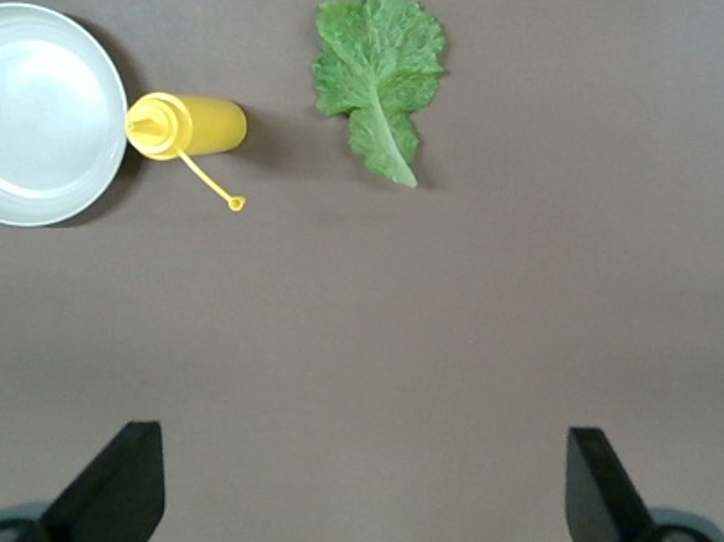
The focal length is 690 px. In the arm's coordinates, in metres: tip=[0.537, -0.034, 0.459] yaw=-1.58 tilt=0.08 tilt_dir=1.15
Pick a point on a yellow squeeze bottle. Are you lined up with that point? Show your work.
Yellow squeeze bottle: pixel (168, 125)
Spot straight below the gripper: (435, 213)
Offset right in the image ≈ -0.179 m
Offset up in the image ≈ 0.080 m
Image right, in the arm's axes = (cos(yaw), sin(yaw)) = (cos(-1.58), sin(-1.58)) = (-0.009, -1.000)
Image up, in the arm's axes = (-sin(yaw), cos(yaw)) = (1.000, -0.009)
Move = offset right · image right + offset up · image up = -0.179 · (-0.009, -1.000) + 0.080 · (1.000, -0.009) = (0.082, 0.178) m
Goal = tip + move = (0.537, -0.034) + (0.082, 0.178) = (0.619, 0.144) m
Length of the move = √(0.082² + 0.178²) = 0.196 m
Lined up (within 0.02 m)? 0.196 ≥ 0.02, so no
